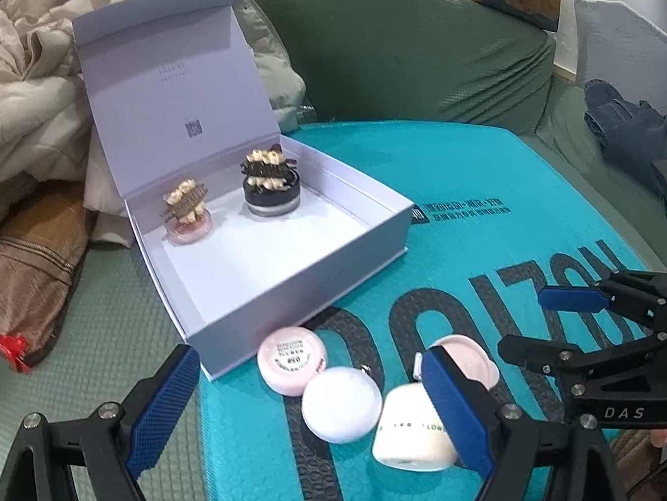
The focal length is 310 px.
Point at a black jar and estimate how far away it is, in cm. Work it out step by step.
Position in the image: (271, 195)
Edges: (245, 199), (300, 190)
Span in the image = √((300 − 245)² + (199 − 190)²) = 56 px
Real span ≈ 6.3 cm
Depth = focal length × real span ÷ span in the image = 310 × 6.3 ÷ 56 = 34.9 cm
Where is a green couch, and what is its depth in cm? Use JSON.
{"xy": [396, 51], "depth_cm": 49.9}
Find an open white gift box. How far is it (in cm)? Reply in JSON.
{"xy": [370, 235], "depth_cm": 24.2}
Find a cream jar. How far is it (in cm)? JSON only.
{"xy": [413, 438], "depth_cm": 13.5}
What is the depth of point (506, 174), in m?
0.43
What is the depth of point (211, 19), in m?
0.30
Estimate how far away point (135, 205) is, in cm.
30.7
